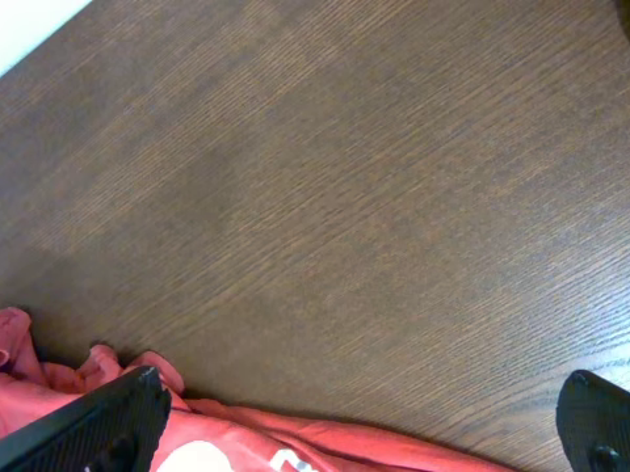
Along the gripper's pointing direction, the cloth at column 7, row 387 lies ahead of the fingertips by 14.3 centimetres.
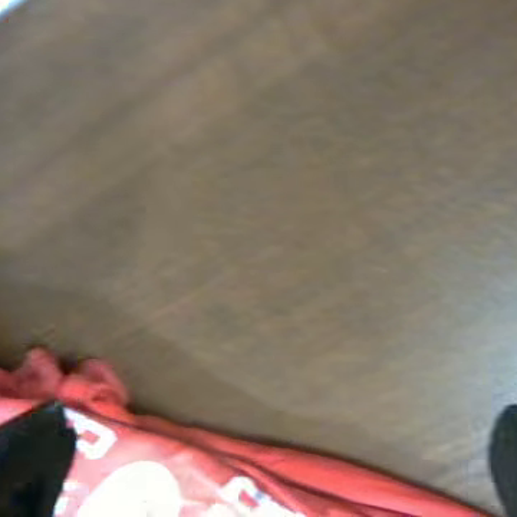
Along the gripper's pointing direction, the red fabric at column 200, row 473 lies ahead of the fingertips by 12.6 centimetres.
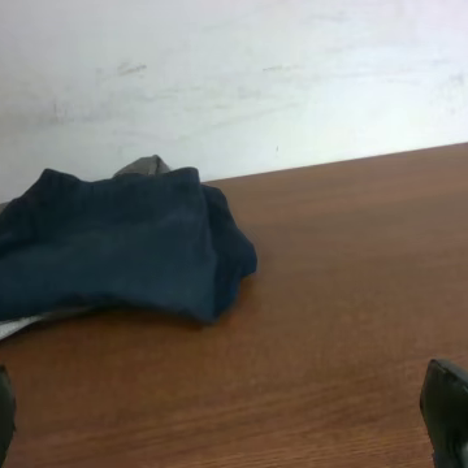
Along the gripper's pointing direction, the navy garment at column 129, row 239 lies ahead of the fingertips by 29.0 centimetres.
